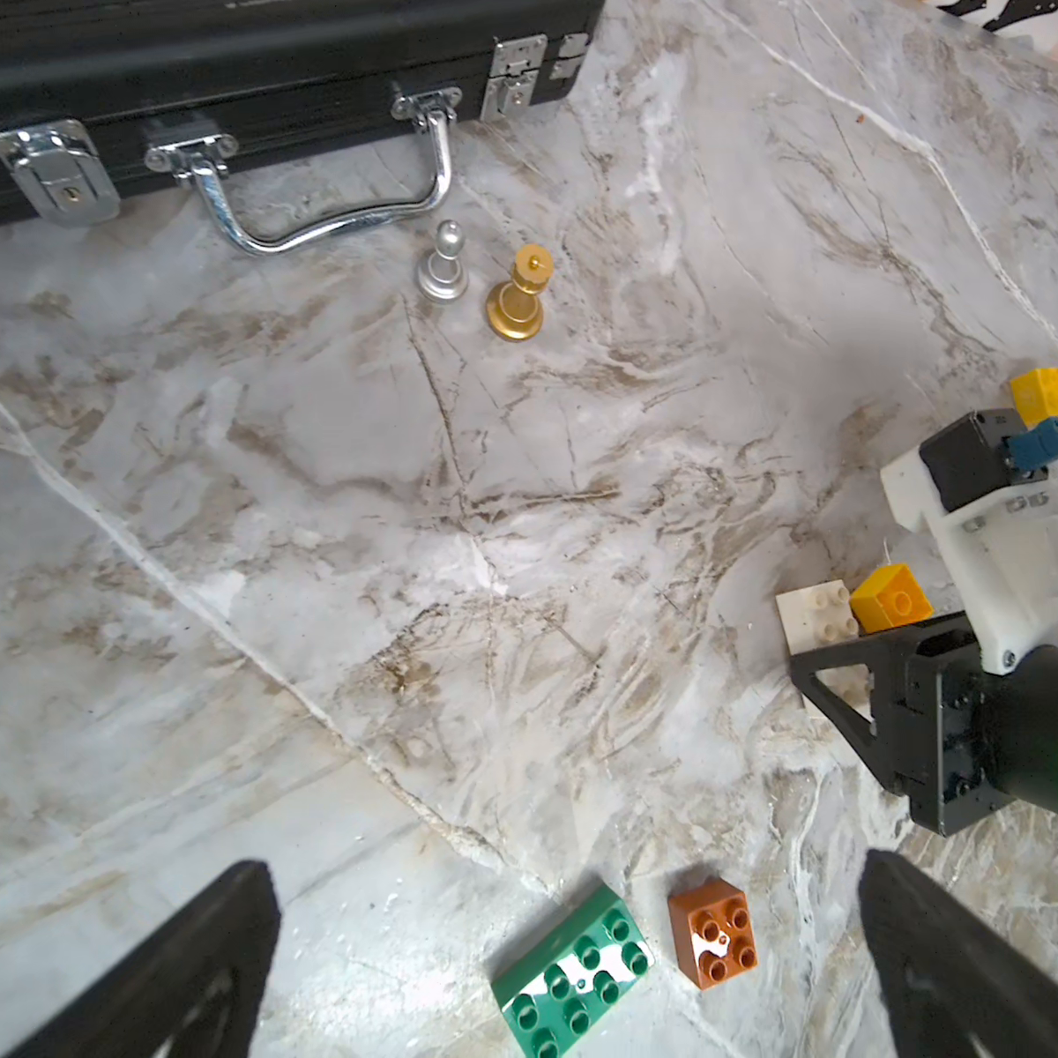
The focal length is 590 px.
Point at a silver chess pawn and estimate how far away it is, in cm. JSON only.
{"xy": [439, 270], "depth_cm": 28.3}
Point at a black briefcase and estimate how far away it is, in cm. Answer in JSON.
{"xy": [10, 108], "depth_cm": 19.6}
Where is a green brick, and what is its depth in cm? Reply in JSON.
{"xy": [569, 982], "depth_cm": 24.5}
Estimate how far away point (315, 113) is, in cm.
25.5
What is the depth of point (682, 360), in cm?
33.7
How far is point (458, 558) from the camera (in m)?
0.279
